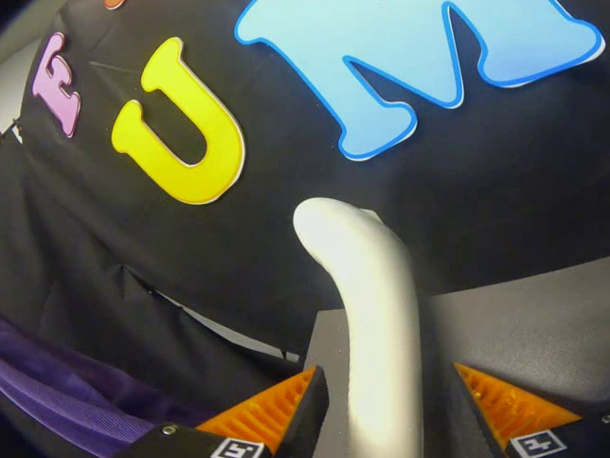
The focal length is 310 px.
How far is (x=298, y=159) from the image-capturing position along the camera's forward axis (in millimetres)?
460

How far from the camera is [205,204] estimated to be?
0.607 m

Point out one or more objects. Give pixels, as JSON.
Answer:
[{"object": "garment steamer", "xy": [377, 358]}]

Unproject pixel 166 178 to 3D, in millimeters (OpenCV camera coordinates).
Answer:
(-297, -118, 601)

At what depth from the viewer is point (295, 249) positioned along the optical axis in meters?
0.600

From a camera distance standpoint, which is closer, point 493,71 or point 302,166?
point 493,71

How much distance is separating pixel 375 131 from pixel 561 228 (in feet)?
1.001

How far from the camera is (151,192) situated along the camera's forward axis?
64.9 cm

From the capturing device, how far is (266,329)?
0.885 metres

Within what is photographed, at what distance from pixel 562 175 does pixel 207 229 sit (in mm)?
648

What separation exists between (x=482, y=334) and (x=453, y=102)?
29.4 centimetres

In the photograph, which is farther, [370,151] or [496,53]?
[370,151]

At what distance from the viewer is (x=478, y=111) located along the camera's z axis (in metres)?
0.289

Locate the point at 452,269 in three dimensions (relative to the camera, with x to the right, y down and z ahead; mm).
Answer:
(238, 77, 461)

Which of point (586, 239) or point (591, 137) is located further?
point (586, 239)

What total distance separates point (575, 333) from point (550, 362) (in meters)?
0.019

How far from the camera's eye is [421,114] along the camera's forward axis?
32.5 centimetres

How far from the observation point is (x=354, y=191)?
45.0 cm
